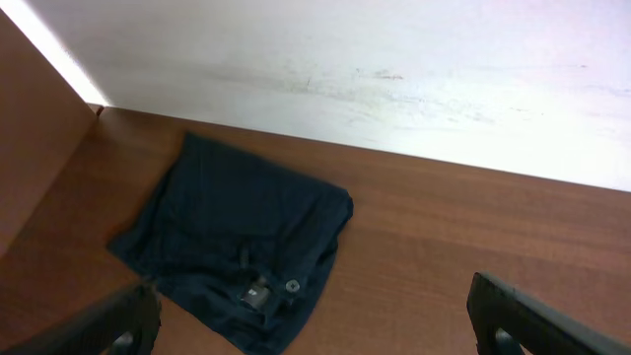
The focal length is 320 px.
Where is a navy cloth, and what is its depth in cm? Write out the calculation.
Position in the image: (242, 220)
Edge pixels: (163, 178), (321, 290)
Size in pixels = √((321 - 163)² + (290 - 178)²) = 194 px
True size ≈ 30.1 cm
Distance = focal length × true size / size in pixels = 320 × 30.1 / 194 = 49.6 cm
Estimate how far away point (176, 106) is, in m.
0.585
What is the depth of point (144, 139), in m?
0.588
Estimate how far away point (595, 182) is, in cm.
54.1
